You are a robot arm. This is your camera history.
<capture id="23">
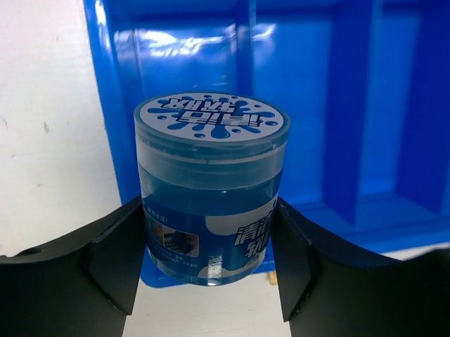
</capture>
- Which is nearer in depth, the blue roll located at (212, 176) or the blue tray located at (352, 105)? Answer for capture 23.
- The blue roll, it seems.
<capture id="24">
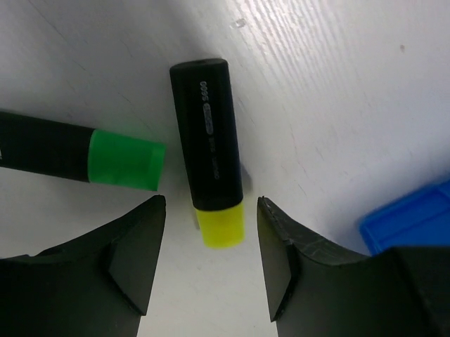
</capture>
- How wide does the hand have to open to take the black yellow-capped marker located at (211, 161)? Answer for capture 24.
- Approximately 26 millimeters.
